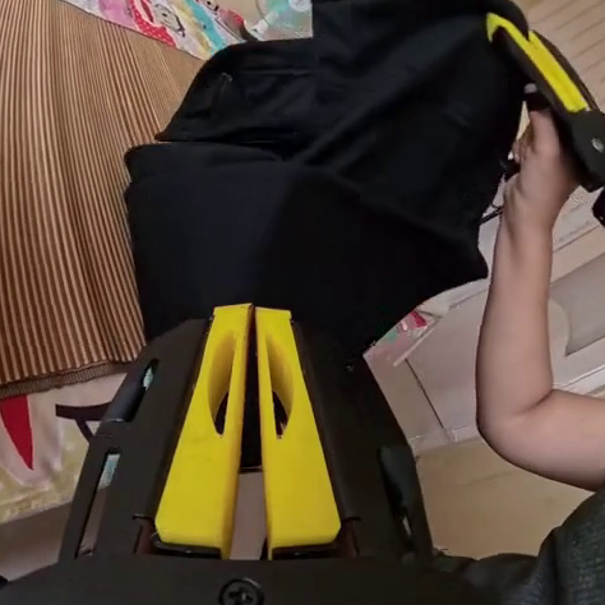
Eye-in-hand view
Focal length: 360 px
which nearer the surface at column 37, row 199 vs the surface at column 447, row 409: The surface at column 37, row 199.
which nearer the surface at column 578, row 350 vs the surface at column 222, row 13: The surface at column 222, row 13.
which nearer the surface at column 73, row 155 vs the surface at column 559, row 328: The surface at column 73, row 155.
distance from camera to the surface at column 35, row 272: 35 cm.
Euclidean distance the surface at column 37, row 199 to the surface at column 35, row 272: 12 cm.
